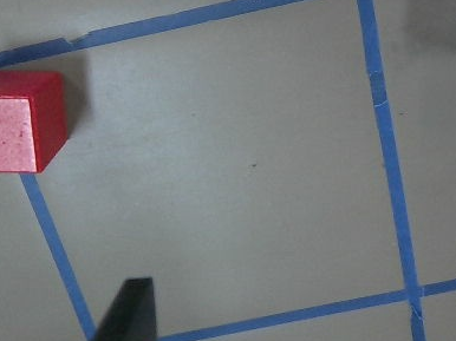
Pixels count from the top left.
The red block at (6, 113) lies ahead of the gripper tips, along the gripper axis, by 6.1 in.
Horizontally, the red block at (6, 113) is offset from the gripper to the left.
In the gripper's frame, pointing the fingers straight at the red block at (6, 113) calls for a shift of 6.5 in to the left and 1.1 in up.
